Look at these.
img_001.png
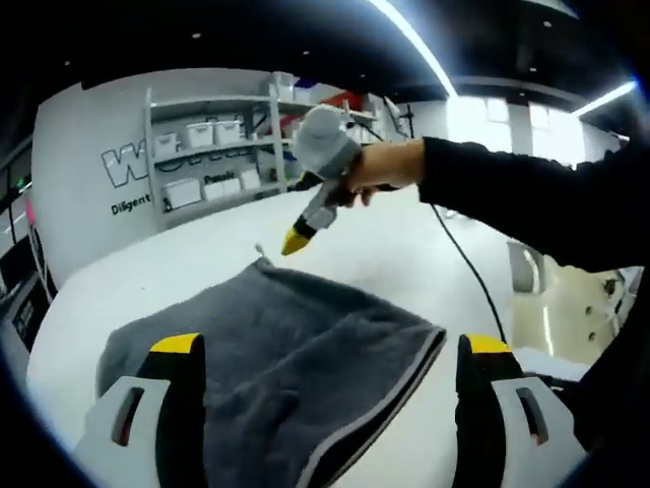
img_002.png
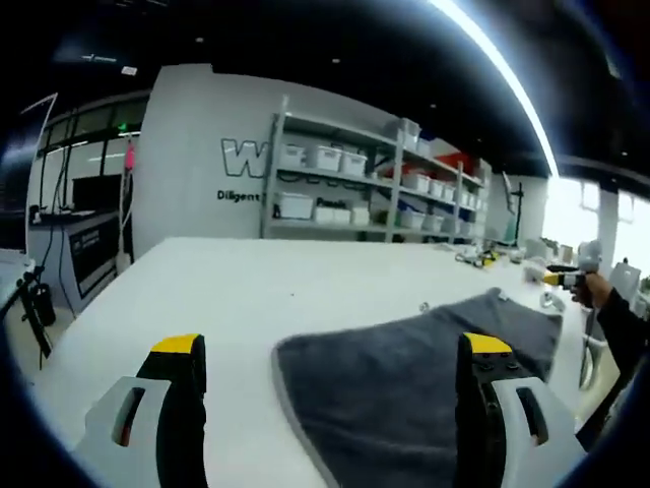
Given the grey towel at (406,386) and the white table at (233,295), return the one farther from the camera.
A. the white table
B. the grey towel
A
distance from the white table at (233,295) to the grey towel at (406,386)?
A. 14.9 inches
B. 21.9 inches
A
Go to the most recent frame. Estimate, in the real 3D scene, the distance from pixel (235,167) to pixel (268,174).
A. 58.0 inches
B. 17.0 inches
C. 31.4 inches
B
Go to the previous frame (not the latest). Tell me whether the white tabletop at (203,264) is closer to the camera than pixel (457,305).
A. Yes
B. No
B
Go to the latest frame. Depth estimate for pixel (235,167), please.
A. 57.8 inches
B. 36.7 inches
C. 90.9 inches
C
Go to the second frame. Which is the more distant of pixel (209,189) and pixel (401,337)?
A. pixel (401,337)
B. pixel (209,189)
B
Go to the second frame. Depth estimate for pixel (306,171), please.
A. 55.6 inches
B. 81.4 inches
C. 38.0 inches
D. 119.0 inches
B
